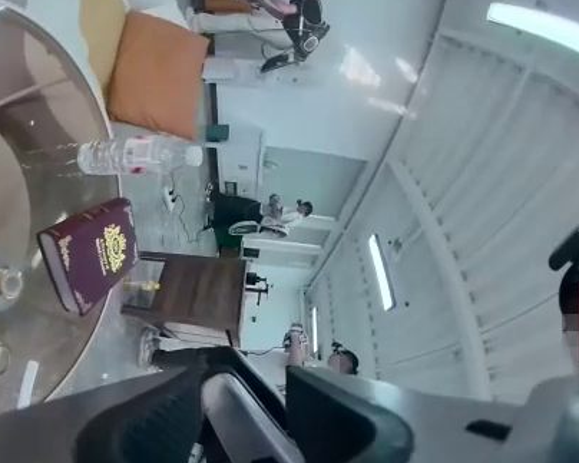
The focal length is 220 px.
Can you tell how far the bottle at x=138, y=155 is from the camera? A rough figure will do. 0.3 m
Need depth of the book at x=89, y=253 from the camera. A rough figure will do. 0.3 m
Of the surface at x=295, y=261 and the surface at x=311, y=86, which sits deeper in the scene? The surface at x=295, y=261
Camera-to-surface at x=227, y=339 range? A rough figure will do. 1.4 m
what is distance of the surface at x=159, y=316 to the camera
A rough figure will do. 1.1 m
Please report the distance between the lens and the surface at x=331, y=172. A rough figure will do. 4.0 m
